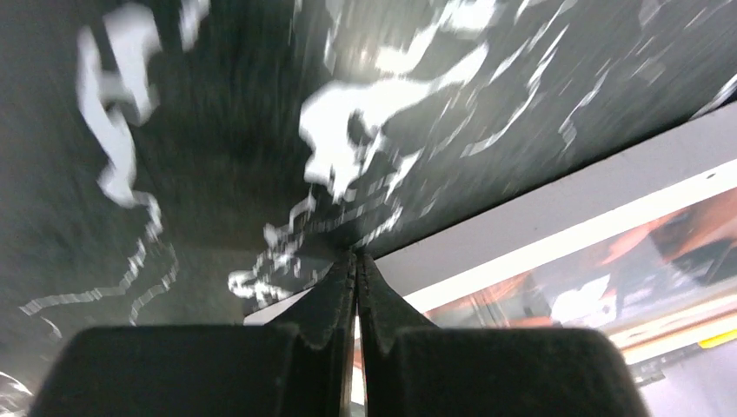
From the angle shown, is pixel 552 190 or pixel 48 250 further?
pixel 552 190

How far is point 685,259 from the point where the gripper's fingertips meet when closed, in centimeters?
23.1

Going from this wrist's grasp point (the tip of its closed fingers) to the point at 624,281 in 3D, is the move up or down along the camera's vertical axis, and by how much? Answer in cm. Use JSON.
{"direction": "down", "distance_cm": 2.7}

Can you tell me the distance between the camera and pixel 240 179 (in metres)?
0.105

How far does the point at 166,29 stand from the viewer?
0.072 meters

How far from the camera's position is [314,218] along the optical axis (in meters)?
0.126

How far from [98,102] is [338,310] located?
6.9 centimetres

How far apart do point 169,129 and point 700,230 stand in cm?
26.7

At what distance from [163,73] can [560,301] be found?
0.821 feet

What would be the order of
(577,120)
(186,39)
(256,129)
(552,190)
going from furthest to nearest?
(552,190) → (577,120) → (256,129) → (186,39)

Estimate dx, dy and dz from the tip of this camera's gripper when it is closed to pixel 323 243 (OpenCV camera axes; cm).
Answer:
(-1.2, -0.6, -1.1)

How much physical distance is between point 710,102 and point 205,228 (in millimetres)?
174

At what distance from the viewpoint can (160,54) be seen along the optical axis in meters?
0.075

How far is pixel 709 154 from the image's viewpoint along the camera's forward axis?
0.415ft

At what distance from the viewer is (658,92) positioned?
0.386ft

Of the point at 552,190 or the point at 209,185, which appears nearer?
the point at 209,185

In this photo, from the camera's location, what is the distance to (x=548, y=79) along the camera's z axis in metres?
0.104

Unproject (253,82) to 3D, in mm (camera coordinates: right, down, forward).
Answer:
(-24, -29, 84)

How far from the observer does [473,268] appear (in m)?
0.140

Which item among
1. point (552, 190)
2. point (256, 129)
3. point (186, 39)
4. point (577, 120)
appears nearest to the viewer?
point (186, 39)

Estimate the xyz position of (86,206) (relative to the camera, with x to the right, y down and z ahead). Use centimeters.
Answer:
(-7.4, -0.2, 10.0)

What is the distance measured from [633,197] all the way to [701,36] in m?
0.051

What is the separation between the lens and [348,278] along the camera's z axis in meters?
0.111

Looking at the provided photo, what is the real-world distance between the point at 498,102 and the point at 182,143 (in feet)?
0.279

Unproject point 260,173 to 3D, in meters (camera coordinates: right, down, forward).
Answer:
(-0.028, -0.011, 0.105)

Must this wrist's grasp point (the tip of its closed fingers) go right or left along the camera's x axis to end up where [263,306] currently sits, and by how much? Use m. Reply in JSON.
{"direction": "left", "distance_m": 0.040}

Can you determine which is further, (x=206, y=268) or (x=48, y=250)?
(x=206, y=268)
